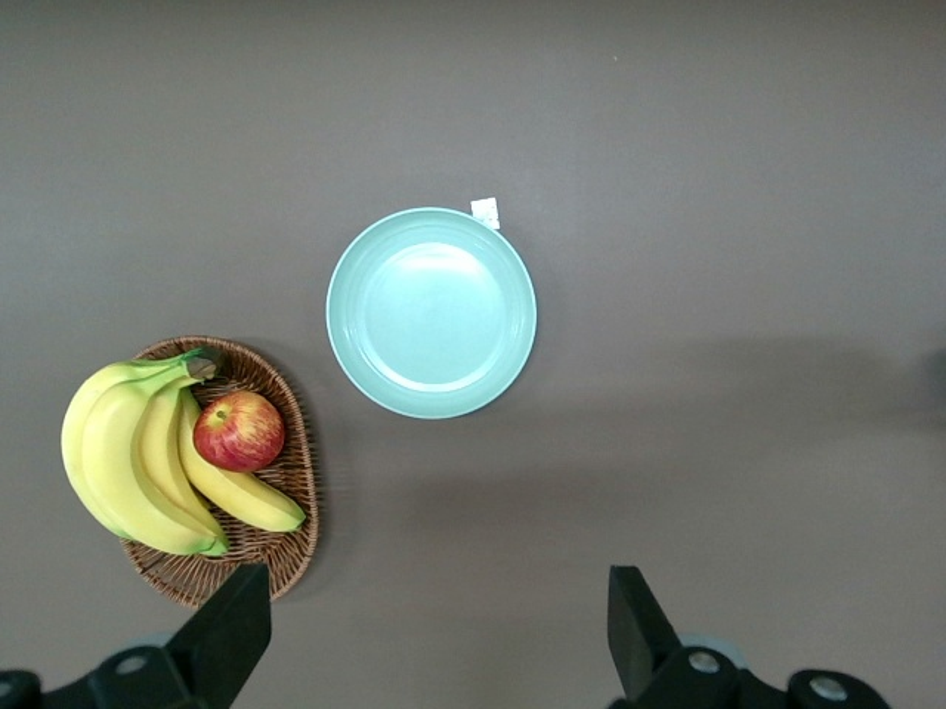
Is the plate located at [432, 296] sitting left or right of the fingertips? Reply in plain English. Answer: Going by the photo, left.
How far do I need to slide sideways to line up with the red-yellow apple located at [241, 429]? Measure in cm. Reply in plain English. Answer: About 20.2 centimetres left, I think.
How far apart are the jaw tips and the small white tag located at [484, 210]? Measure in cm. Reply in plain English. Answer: My estimate: 43.6 centimetres.
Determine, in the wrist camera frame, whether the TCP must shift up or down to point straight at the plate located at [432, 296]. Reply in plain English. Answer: Nudge it up.
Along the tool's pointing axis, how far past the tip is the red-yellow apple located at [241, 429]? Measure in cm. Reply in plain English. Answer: Looks like 34.6 centimetres.
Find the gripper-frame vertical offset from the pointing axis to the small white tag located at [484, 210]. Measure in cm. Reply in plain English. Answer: Shift 17.2 centimetres up.
